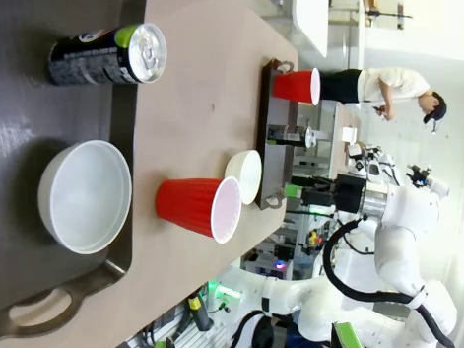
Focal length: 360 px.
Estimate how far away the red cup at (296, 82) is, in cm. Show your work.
Real size ≈ 8.6 cm
Edges: (296, 71), (296, 103)
Size in the image = 103 - 71 = 32 px
Distance from the camera = focal length · real size / size in the image = 360 · 8.6 / 32 = 96.8 cm
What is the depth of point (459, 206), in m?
4.304
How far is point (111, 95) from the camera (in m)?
0.395
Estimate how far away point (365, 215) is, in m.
0.736
